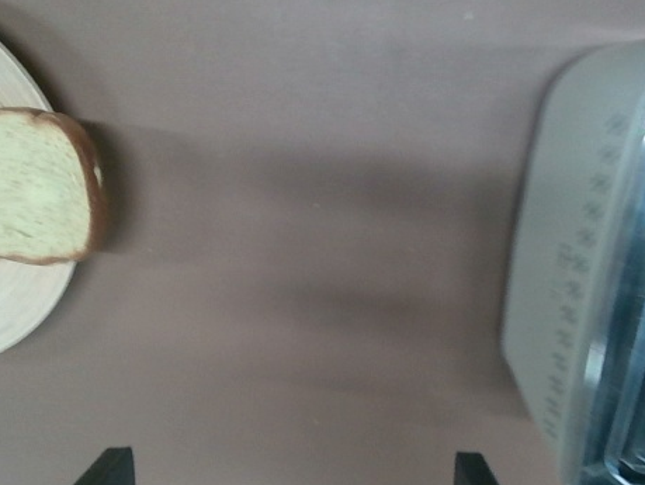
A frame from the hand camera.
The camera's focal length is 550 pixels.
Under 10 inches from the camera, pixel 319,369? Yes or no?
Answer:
No.
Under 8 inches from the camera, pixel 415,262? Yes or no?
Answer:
No.
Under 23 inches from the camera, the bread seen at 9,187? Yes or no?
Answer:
Yes.
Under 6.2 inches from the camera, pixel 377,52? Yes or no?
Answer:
No.
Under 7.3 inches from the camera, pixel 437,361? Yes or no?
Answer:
No.
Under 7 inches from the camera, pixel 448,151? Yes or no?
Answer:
No.
